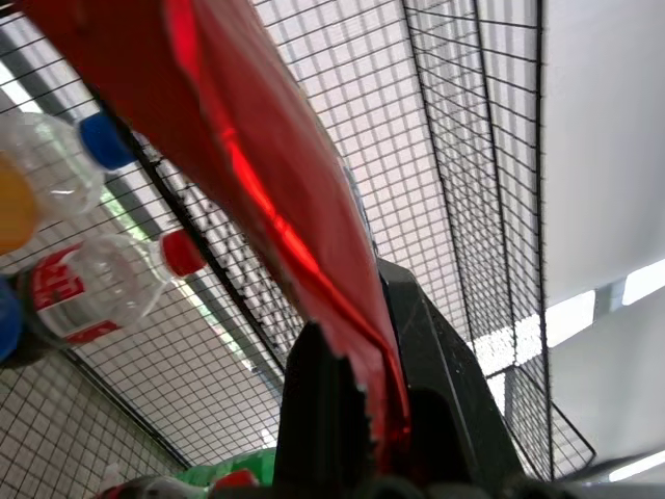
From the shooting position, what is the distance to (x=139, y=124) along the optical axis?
0.212 feet

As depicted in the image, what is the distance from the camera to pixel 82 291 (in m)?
0.25

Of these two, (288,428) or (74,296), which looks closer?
(288,428)

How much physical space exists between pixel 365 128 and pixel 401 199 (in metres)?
0.12

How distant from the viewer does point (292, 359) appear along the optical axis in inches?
2.91

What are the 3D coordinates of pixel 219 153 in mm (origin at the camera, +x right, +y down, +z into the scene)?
(-18, -15, 64)

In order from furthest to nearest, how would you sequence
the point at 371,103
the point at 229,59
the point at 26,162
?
the point at 371,103, the point at 26,162, the point at 229,59

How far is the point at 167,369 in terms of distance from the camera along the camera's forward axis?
0.52 m

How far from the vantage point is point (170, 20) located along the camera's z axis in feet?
0.19

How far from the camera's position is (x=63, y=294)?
9.59 inches

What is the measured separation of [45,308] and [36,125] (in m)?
0.11

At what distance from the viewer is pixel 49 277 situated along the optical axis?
0.24m

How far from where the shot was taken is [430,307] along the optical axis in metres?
0.08

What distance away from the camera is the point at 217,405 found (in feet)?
1.87

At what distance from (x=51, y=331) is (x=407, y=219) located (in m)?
0.47

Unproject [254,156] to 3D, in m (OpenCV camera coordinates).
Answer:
(-0.013, -0.015, 0.066)

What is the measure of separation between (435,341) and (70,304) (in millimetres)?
249

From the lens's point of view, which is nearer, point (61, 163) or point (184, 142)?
point (184, 142)

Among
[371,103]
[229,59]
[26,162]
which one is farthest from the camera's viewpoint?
[371,103]

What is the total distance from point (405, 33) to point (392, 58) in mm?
32

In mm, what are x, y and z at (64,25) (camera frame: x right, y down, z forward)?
(-37, -31, 56)

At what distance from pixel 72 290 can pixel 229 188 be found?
229mm

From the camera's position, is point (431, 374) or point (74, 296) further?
point (74, 296)
